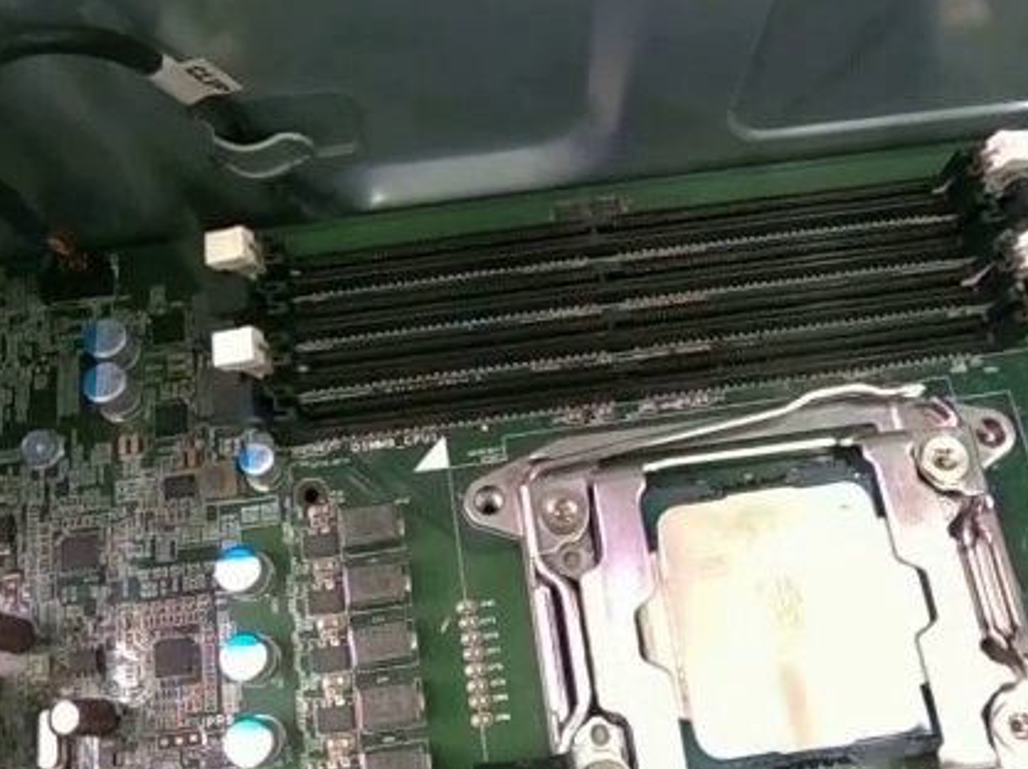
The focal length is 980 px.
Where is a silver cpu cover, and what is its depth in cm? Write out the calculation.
Position in the image: (799, 617)
Opposite edges: (543, 675), (1015, 586)
Apparent span = √((1015 - 543)² + (675 - 586)²) = 480 px
Real span ≈ 8.3 cm
Depth = focal length × real span / apparent span = 980 × 8.3 / 480 = 16.9 cm
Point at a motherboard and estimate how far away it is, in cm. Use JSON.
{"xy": [279, 629], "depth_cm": 17.2}
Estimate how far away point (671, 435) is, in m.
0.178
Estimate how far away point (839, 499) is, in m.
0.170
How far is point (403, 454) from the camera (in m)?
0.182
